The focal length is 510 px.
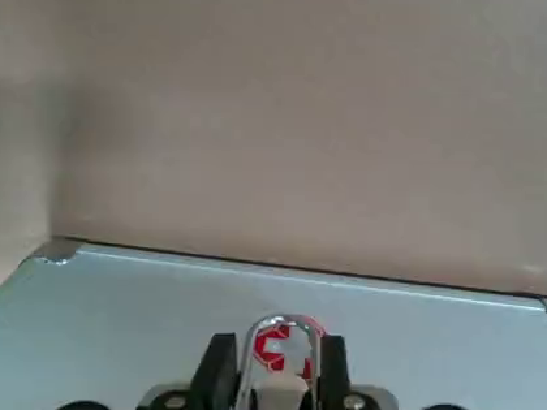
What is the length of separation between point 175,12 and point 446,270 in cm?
15.3

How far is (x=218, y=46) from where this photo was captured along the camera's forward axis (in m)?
0.188

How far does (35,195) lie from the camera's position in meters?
0.234

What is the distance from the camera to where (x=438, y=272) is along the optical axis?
220 mm

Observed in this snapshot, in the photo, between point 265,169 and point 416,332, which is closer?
point 416,332

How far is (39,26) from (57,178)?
65 mm

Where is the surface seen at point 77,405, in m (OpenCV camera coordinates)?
(-0.041, 0.042, 0.110)

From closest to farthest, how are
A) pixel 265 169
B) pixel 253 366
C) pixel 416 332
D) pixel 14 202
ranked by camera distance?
1. pixel 253 366
2. pixel 416 332
3. pixel 265 169
4. pixel 14 202

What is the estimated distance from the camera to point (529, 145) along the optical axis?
0.187 m

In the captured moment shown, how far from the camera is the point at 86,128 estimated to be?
214 millimetres

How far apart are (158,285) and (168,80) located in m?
0.082

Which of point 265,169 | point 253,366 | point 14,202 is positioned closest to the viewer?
point 253,366

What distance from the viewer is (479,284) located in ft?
0.721

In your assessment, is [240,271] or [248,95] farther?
[240,271]

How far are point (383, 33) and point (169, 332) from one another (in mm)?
132

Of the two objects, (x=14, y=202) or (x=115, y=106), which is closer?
(x=115, y=106)

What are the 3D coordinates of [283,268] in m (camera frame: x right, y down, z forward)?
(0.005, 0.028, 0.224)

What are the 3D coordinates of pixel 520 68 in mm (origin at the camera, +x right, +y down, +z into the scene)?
(88, -49, 174)

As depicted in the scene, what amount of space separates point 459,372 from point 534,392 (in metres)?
0.025

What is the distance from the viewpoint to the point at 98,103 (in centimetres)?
20.7

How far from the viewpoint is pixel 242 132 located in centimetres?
20.3

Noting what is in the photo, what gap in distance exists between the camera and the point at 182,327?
0.617 feet

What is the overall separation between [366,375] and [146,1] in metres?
0.154
